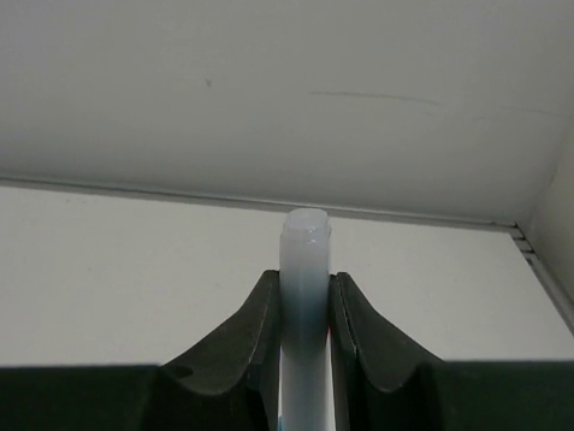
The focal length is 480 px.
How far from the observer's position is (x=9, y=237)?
53.2 centimetres

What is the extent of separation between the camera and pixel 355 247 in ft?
1.905

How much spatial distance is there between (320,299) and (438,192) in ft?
1.981

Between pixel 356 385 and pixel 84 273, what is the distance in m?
0.487

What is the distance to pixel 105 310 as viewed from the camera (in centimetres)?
46.0

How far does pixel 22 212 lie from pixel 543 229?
0.702 meters

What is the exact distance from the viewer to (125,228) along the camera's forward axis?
567 mm

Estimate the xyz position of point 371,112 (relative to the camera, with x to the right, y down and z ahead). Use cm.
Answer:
(11.3, -13.7, 62.6)

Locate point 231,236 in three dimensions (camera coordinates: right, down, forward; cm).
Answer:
(-6.6, 2.5, 57.4)

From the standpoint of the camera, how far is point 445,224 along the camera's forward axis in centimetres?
68.9

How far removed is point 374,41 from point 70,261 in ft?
1.419

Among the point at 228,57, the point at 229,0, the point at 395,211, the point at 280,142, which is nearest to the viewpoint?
the point at 229,0

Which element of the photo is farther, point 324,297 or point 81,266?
point 81,266

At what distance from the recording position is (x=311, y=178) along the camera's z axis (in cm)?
68.0

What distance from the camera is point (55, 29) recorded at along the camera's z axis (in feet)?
1.883

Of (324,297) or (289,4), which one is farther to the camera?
(289,4)

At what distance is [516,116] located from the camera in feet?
2.054

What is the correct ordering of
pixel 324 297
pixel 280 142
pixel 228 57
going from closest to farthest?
1. pixel 324 297
2. pixel 228 57
3. pixel 280 142

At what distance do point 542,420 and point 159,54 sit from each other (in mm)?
622

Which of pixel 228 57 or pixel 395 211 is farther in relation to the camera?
pixel 395 211

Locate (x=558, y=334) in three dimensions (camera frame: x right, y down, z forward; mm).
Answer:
(293, 128, 490)

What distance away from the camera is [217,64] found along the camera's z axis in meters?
0.595

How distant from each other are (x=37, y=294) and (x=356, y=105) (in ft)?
1.403
